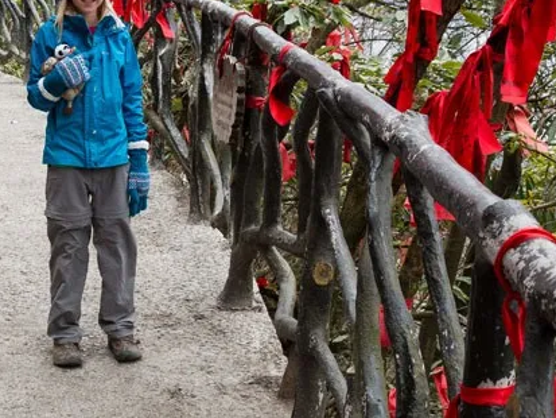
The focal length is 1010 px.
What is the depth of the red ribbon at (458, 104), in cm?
241.4
